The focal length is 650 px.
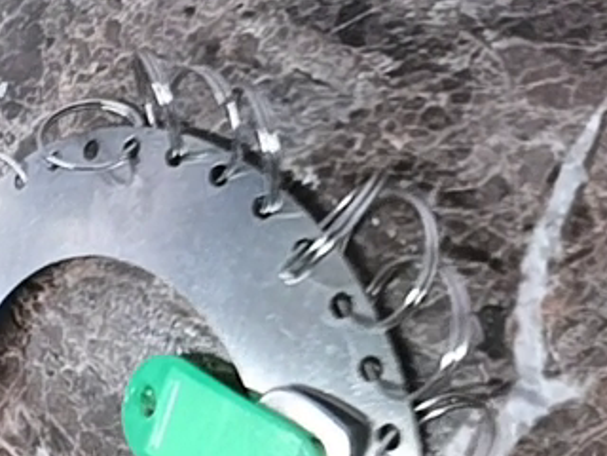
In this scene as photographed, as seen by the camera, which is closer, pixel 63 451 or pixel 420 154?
pixel 420 154

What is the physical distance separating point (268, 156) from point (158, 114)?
30 mm

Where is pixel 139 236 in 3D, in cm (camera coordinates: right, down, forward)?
(-3.2, 0.2, 12.5)

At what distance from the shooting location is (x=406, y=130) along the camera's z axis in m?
0.109

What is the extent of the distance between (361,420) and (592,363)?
38 millimetres

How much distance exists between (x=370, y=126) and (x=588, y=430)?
0.204 ft

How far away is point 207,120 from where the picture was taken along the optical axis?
0.420 ft

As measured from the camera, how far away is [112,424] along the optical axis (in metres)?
0.128

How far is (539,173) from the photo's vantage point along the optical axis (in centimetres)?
9.8

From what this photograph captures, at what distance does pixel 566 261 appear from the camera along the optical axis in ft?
0.308

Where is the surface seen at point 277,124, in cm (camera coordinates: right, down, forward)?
(-0.5, -1.9, 12.0)

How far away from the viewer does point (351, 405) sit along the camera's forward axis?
10.2 centimetres

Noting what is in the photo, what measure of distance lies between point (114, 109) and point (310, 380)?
0.249ft

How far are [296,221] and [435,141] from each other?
0.027 m

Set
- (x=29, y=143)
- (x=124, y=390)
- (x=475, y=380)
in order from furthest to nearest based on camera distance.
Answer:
(x=29, y=143), (x=124, y=390), (x=475, y=380)

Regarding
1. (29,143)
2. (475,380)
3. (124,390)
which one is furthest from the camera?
(29,143)

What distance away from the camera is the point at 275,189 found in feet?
0.374

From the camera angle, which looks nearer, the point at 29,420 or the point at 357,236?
the point at 357,236

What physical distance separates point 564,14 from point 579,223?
0.118 ft

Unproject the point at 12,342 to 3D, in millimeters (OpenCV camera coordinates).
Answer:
(-71, 27, 145)

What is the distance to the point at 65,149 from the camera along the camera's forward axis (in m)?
0.138

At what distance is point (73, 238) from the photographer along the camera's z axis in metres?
0.133

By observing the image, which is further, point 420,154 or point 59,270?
point 59,270
